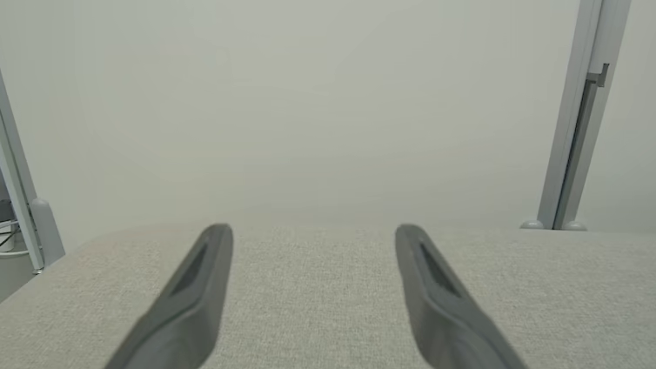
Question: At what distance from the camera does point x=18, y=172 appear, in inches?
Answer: 34.1 inches

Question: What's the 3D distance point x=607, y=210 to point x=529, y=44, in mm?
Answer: 318 millimetres

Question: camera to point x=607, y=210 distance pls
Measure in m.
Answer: 0.720 metres

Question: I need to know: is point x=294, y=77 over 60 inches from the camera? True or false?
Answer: false

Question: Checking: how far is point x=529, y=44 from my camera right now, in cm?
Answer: 64.3 centimetres

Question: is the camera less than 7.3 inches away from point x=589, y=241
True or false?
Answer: false

